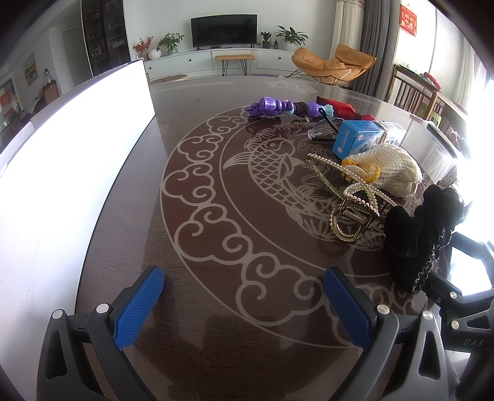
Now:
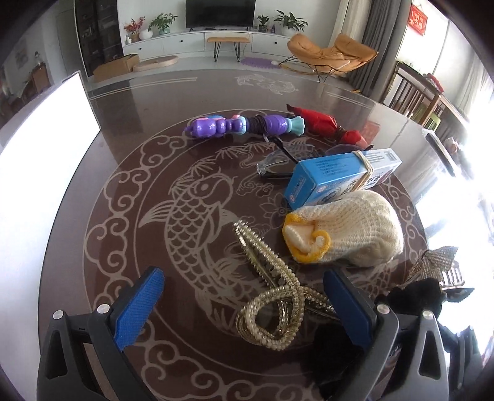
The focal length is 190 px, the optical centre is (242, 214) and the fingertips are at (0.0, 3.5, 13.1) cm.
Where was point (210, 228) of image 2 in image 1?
[286, 167]
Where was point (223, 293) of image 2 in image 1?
[309, 208]
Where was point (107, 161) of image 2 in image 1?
[173, 132]
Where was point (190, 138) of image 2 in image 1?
[249, 117]
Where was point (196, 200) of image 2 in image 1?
[269, 151]
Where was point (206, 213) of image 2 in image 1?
[280, 159]
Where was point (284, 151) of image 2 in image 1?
[328, 121]
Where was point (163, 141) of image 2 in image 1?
[226, 119]
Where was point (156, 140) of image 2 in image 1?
[218, 118]
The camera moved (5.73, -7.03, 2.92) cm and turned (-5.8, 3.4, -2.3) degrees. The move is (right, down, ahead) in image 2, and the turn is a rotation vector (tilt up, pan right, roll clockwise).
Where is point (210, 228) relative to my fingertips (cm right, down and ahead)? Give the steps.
Same point in image 1: (286, 167)
Lens distortion: small
Corrected for the turn = (286, 167) rotated by (5.8, -3.4, 2.3) degrees = (278, 148)
Parallax in y = 148 - 228 = -80 px
Pixels from centre = 148 - 214 = -66 px
Depth = (focal length × move down - pixels from centre × move ahead) / parallax = (190 × (-7.03) - (-66) × 2.92) / (-80) = (-1335.7 - (-192.72)) / (-80) = -1142.98 / (-80) = 14.3 cm
Right of the camera = (x - centre x) × depth / focal length = (210 - 242) × 14.3 / 190 = -2.4 cm
Down from the camera = (y - centre y) × depth / focal length = (228 - 214) × 14.3 / 190 = 1.1 cm
From the fingertips = (right, down, depth) - fingertips = (-2.4, 1.1, 14.3) - (0.0, 3.5, 13.1) = (-2.4, -2.4, 1.2) cm
Is that point where the fingertips would close? no
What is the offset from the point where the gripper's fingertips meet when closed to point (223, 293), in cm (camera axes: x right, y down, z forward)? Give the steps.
Same point in image 1: (309, 208)
Lens distortion: small
Corrected for the turn = (309, 208) rotated by (5.8, -3.4, 2.3) degrees = (298, 191)
Parallax in y = 191 - 293 = -102 px
Pixels from centre = 191 - 214 = -23 px
Depth = (focal length × move down - pixels from centre × move ahead) / parallax = (190 × (-7.03) - (-23) × 2.92) / (-102) = (-1335.7 - (-67.16)) / (-102) = -1268.54 / (-102) = 12.4 cm
Right of the camera ≈ -1.3 cm
Down from the camera ≈ 5.6 cm
From the fingertips = (right, down, depth) - fingertips = (-1.3, 5.6, 12.4) - (0.0, 3.5, 13.1) = (-1.3, 2.1, -0.7) cm
Is that point where the fingertips would close? no
